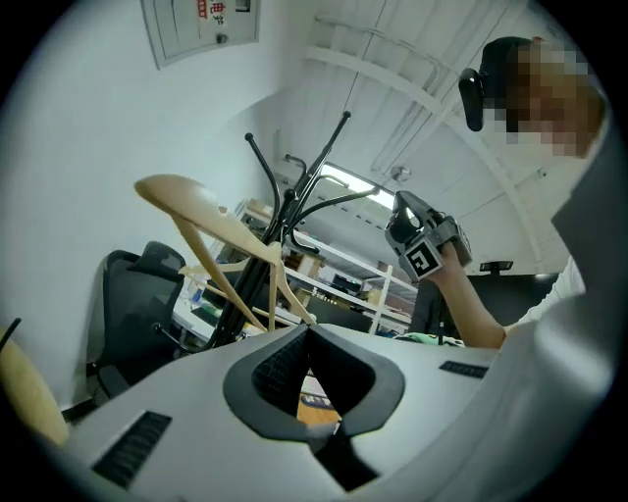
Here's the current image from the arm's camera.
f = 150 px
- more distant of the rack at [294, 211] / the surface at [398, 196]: rack at [294, 211]
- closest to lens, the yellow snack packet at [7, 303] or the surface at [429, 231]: yellow snack packet not found
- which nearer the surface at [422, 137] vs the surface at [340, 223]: surface at [422, 137]
